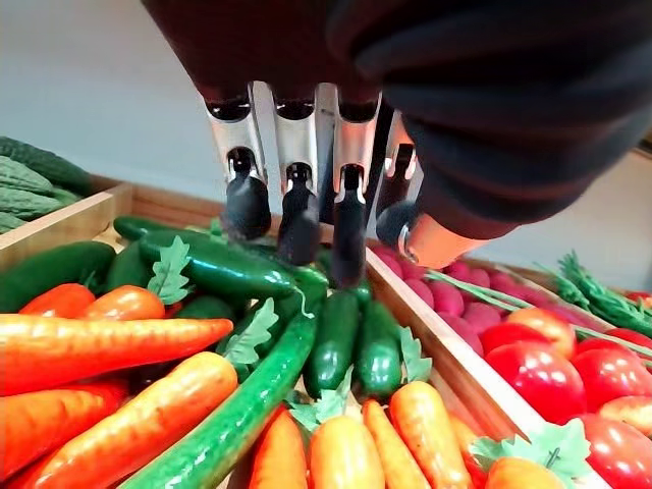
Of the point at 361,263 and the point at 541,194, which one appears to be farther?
the point at 361,263

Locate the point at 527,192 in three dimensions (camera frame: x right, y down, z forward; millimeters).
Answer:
(38, -12, 61)

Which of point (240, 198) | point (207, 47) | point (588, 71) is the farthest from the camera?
point (240, 198)

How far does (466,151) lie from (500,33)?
21mm

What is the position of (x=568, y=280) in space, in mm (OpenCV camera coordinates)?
(463, 53, 606)

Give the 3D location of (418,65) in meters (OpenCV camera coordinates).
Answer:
(0.015, -0.034, 0.055)

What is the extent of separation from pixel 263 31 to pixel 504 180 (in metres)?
0.06

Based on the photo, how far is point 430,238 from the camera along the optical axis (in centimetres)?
11.0

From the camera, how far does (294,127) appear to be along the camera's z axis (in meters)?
0.12

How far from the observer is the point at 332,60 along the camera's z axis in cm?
7.2

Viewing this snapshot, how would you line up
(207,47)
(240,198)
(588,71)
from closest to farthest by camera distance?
1. (588,71)
2. (207,47)
3. (240,198)

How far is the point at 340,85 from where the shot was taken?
85mm

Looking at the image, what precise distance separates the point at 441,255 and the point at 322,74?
7.2 centimetres

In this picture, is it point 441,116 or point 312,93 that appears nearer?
point 441,116

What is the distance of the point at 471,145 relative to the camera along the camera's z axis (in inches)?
2.36

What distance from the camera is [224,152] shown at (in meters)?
0.12

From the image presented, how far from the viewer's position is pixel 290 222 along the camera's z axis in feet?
0.42

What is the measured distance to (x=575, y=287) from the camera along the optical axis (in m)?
0.55

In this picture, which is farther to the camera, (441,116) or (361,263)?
(361,263)

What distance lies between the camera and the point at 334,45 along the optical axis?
0.06m

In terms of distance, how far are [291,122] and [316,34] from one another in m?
0.06
